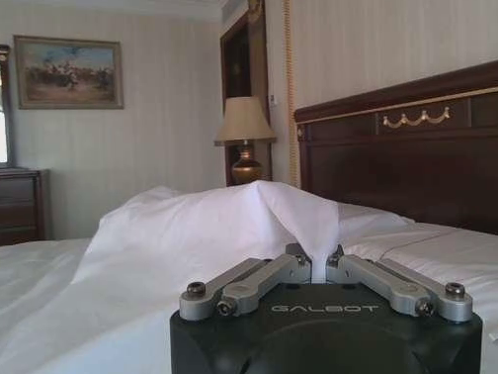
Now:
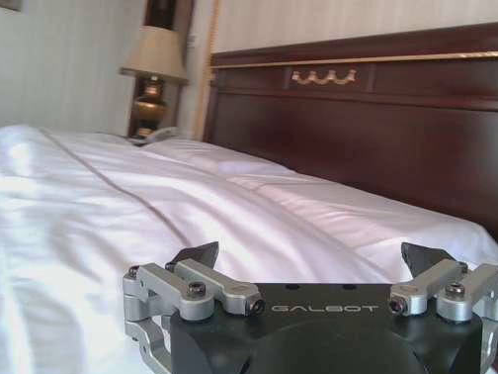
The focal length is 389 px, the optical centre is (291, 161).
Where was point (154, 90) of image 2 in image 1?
[247, 154]
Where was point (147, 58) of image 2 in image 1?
[236, 126]
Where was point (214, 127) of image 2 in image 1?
[311, 179]
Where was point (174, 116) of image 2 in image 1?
[269, 173]
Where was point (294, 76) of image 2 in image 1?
[385, 121]
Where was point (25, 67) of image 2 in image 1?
[134, 155]
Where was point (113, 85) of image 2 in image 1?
[207, 156]
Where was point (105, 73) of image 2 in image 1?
[198, 144]
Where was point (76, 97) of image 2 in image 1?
[179, 170]
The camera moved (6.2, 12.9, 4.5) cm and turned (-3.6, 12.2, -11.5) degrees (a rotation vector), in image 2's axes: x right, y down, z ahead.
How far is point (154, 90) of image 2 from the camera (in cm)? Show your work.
Same point in image 1: (247, 154)
Lens distortion: small
Without the rotation = (247, 154) rotated by (3.6, -12.2, 11.5) degrees = (165, 111)
Disparity in y = 111 − 90 = 21 px
Pixels from centre = 111 − 161 = -50 px
Depth = (focal length × move down − pixels from centre × move ahead) / disparity = (389 × 12.9 − (-50) × 4.5) / 21 = (5018.1 − (-225)) / 21 = 5243.1 / 21 = 249.7 cm
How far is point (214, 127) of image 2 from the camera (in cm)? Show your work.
Same point in image 1: (311, 179)
Lens distortion: small
Without the rotation = (311, 179) rotated by (3.6, -12.2, 11.5) degrees = (227, 150)
Disparity in y = 150 − 127 = 23 px
Pixels from centre = 150 − 161 = -11 px
Depth = (focal length × move down − pixels from centre × move ahead) / disparity = (389 × 12.9 − (-11) × 4.5) / 23 = (5018.1 − (-49.5)) / 23 = 5067.6 / 23 = 220.3 cm
